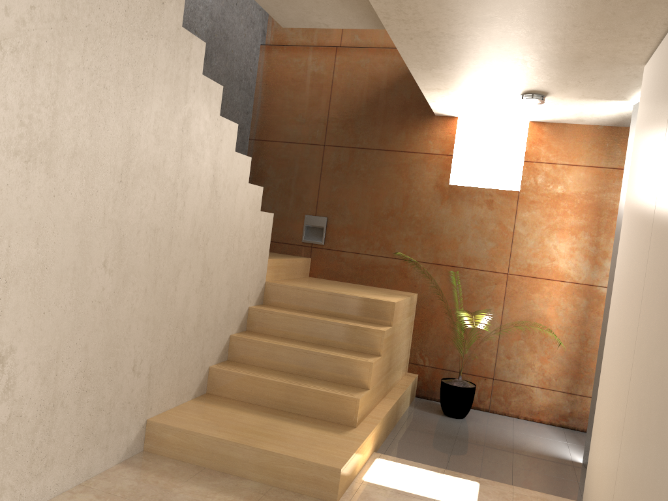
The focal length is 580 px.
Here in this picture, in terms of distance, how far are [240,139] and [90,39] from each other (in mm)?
3077

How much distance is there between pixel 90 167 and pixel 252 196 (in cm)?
164

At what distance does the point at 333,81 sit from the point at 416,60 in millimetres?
1891

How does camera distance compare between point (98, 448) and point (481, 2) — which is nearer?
point (481, 2)

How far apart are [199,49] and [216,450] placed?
7.28ft

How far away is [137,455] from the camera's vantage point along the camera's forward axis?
3178 mm

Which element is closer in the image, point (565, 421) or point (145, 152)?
point (145, 152)

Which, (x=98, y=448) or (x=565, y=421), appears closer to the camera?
(x=98, y=448)

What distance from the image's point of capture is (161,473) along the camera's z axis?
2994 millimetres

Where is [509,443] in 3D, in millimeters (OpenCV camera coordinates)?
(1292, 1422, 4267)

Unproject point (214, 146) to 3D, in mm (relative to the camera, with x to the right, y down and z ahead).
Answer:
(-734, -641, 3564)

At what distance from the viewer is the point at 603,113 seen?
14.4 ft

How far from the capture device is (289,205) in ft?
18.3

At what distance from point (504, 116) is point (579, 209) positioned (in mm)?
991

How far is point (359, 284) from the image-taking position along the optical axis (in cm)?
536

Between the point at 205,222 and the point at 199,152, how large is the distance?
43 cm

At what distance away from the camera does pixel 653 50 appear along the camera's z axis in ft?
9.87

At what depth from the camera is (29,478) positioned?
97.1 inches

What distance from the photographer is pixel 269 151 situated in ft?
18.5

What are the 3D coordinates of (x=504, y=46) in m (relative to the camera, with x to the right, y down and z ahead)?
(0.95, -1.14, 3.22)

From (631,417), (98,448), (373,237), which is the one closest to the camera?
(631,417)

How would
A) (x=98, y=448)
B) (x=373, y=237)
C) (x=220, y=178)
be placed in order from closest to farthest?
(x=98, y=448) → (x=220, y=178) → (x=373, y=237)

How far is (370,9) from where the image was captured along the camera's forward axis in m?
3.71
